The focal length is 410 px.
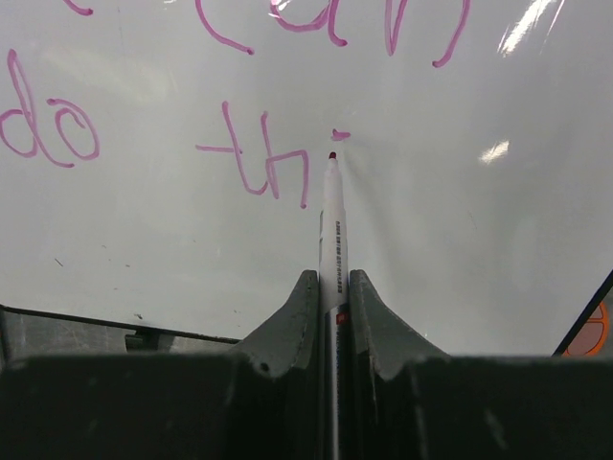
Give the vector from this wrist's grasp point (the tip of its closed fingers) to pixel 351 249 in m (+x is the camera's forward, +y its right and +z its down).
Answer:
(0.091, 0.016, -0.006)

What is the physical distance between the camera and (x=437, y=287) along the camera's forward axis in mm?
250

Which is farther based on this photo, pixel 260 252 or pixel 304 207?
pixel 260 252

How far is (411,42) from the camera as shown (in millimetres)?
166

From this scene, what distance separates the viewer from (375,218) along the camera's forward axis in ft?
0.73

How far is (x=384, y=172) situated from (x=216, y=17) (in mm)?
101

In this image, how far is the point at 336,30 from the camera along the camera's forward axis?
16.8cm

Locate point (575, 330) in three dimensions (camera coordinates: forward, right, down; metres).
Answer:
(0.249, 0.172, 0.064)

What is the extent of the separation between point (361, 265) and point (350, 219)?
35mm

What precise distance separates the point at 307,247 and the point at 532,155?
0.420 ft

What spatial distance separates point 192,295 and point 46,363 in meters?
0.26

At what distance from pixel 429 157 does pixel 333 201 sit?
0.06 m

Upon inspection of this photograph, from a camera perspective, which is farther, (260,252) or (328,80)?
(260,252)

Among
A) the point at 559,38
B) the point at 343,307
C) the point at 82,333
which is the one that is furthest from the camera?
the point at 82,333

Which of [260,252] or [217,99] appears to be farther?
[260,252]

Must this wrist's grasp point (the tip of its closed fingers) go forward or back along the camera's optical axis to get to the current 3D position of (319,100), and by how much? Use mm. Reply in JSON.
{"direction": "forward", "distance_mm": 38}

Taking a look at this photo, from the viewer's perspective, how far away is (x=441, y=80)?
6.82 inches

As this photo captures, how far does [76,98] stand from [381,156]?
0.484ft

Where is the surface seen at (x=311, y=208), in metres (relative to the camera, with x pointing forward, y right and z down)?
(0.226, 0.003, -0.012)

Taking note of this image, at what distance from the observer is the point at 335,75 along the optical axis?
0.18 metres

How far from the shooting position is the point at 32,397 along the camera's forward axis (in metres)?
0.04

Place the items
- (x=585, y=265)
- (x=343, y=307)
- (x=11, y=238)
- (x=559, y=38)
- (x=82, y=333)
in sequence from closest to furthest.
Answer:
(x=343, y=307)
(x=559, y=38)
(x=585, y=265)
(x=11, y=238)
(x=82, y=333)

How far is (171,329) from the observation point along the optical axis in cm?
31.1

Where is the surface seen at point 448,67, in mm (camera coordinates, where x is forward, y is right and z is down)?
(170, 60, -68)

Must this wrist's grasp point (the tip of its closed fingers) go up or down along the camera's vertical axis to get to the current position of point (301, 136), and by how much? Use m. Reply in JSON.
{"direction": "up", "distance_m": 0.063}

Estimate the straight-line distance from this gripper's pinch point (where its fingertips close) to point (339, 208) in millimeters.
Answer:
29

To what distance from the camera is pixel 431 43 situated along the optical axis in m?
0.17
